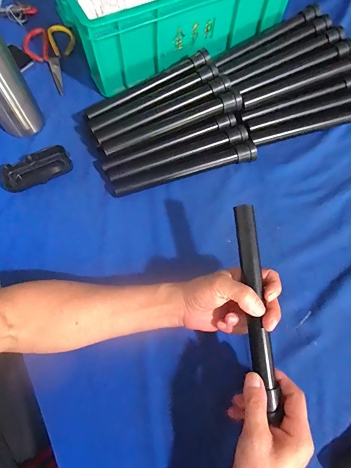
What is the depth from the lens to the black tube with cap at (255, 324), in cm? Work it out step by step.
Edge pixels: (239, 205), (274, 426)
Real size across the view ≈ 26.4 cm
Size in pixels = sqrt((274 - 239)^2 + (426 - 205)^2) = 224 px
Focal length ≈ 300 px
Distance from the camera = focal length * real size / size in pixels = 300 * 26.4 / 224 = 35.4 cm
